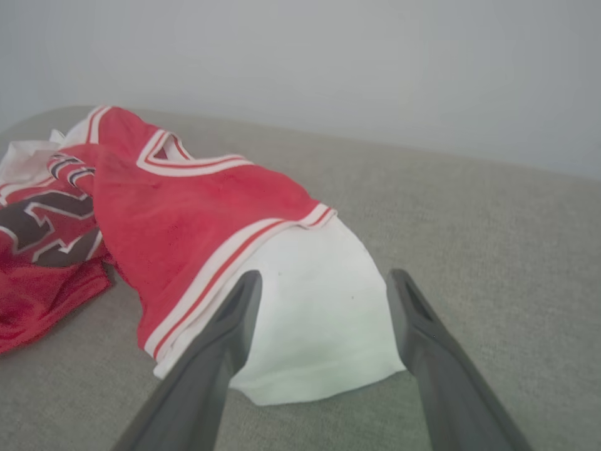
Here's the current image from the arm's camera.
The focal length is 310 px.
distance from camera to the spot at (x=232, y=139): 367 mm.
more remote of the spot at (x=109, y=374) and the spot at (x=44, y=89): The spot at (x=44, y=89).
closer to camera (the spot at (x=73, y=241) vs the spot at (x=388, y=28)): The spot at (x=73, y=241).
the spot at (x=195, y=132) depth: 390 mm.
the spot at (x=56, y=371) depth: 199 mm.
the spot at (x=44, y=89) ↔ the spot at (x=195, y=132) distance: 641 mm.
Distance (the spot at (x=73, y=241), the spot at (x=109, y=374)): 88 mm.
